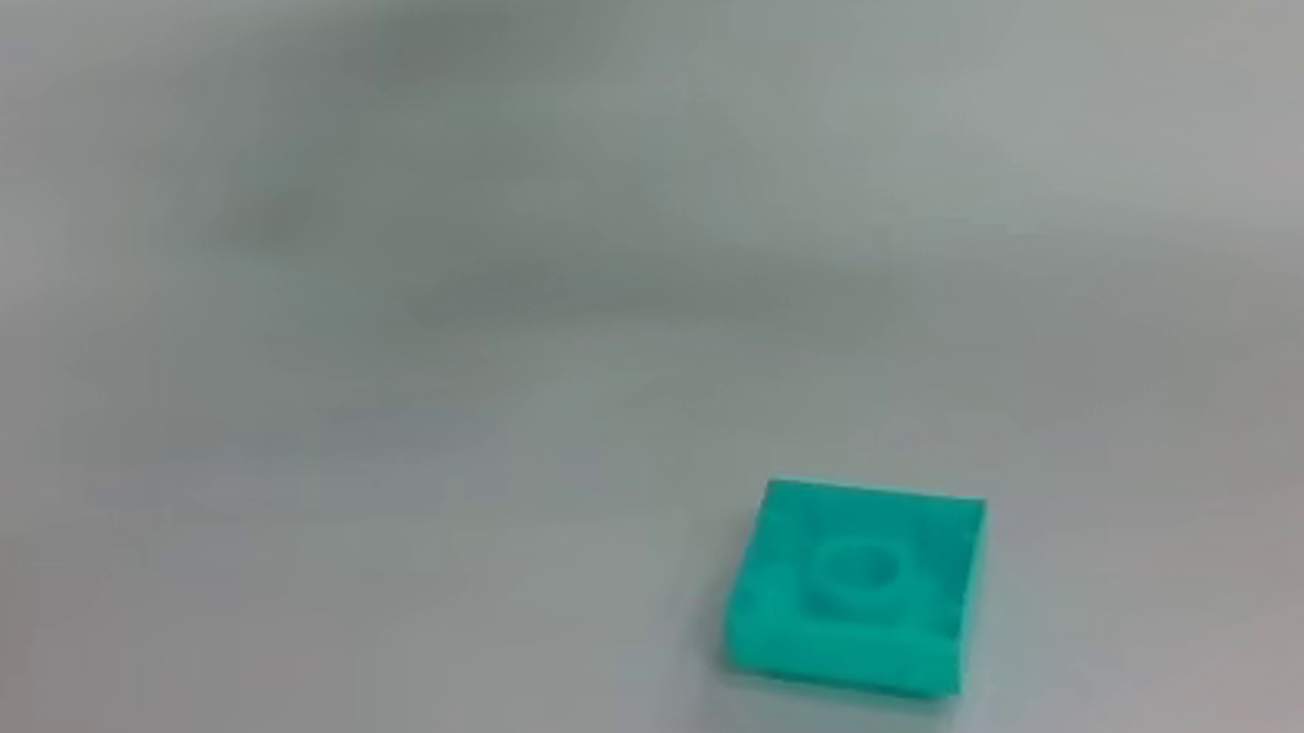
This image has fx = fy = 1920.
How wide do my fingers need to spread to hold the small turquoise square block at 857,589? Reply in plain English.
Looks like 31 millimeters.
From this vantage point, how far off is the small turquoise square block at 857,589? Reply in plain English.
Maybe 265 millimeters.
